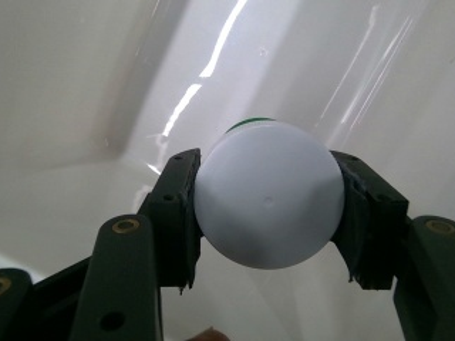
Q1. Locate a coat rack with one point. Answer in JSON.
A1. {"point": null}

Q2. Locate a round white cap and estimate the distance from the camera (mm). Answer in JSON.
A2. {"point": [269, 195], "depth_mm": 86}

